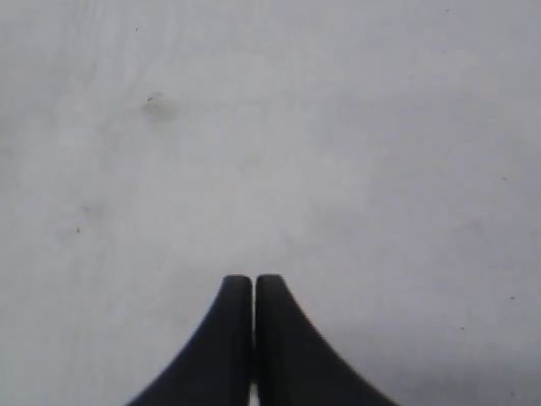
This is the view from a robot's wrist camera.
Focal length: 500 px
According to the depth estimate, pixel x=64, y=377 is 0.193 metres from the camera.
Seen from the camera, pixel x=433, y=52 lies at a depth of 0.267 metres.
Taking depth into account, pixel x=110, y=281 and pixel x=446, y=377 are 0.137 metres apart.
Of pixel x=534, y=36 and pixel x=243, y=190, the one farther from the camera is pixel x=534, y=36.
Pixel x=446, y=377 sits 0.192 metres from the camera.
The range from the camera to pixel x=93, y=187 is 0.231 metres.
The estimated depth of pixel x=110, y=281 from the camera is 0.210 metres.
